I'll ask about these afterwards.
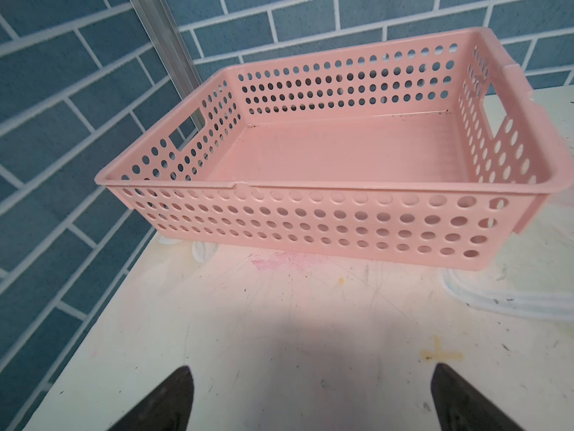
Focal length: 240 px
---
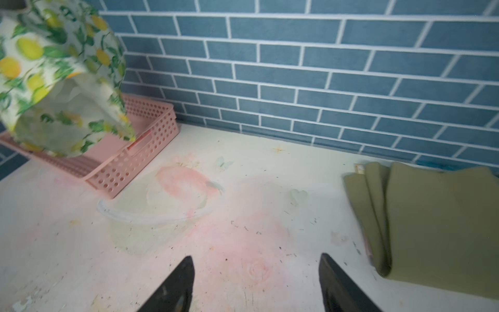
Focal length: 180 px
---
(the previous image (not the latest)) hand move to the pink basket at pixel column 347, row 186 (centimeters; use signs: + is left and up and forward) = -2.4, 4.6, 8.0
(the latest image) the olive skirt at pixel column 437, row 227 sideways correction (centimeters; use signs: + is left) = -28.8
